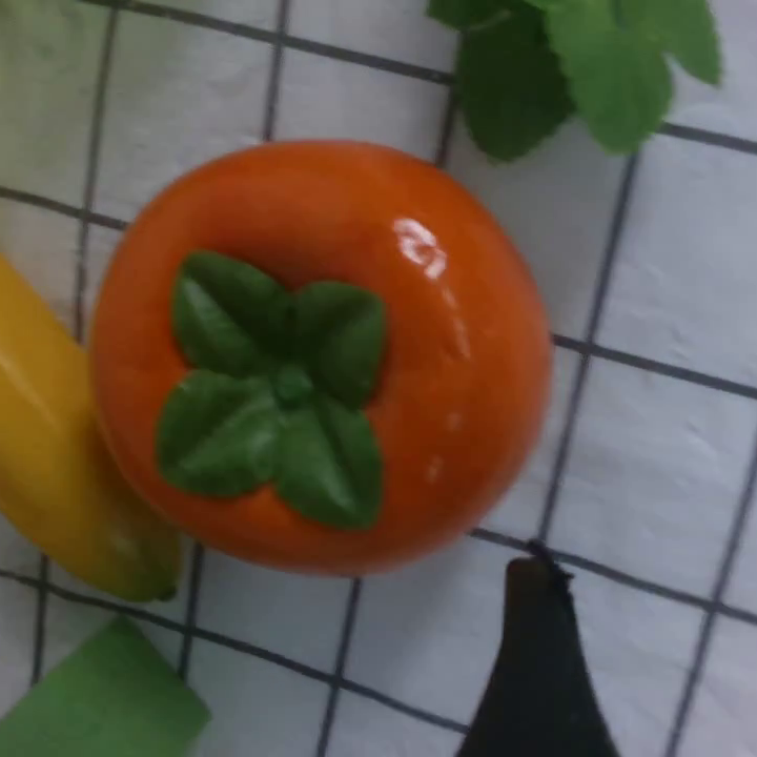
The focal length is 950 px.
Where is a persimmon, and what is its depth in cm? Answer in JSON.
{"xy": [344, 213], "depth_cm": 15.7}
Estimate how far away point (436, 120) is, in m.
0.20
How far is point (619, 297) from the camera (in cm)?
20.2
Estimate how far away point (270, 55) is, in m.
0.21
